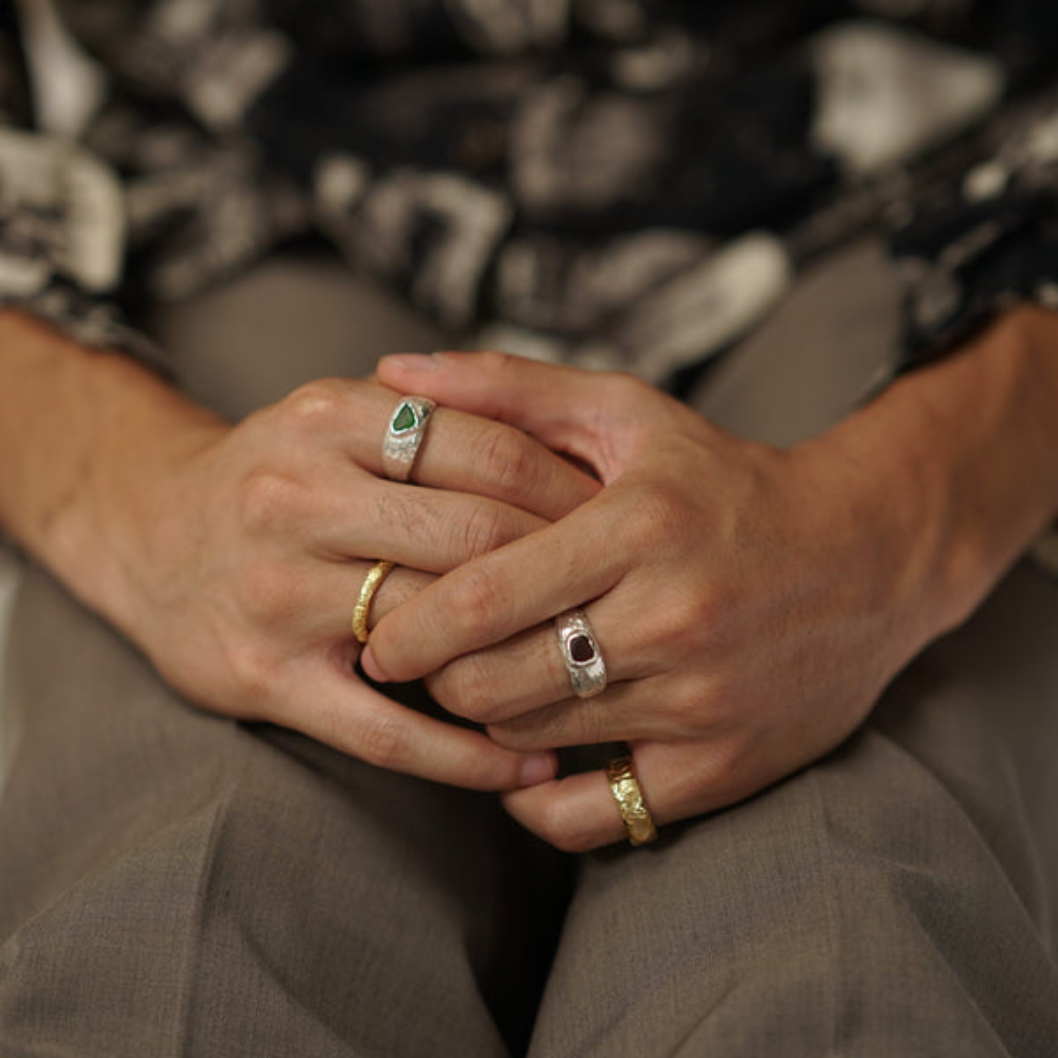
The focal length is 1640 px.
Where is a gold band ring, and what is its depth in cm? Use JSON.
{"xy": [630, 801], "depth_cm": 37.6}
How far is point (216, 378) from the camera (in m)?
0.494
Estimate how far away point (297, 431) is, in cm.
38.4
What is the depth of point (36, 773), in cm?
40.3
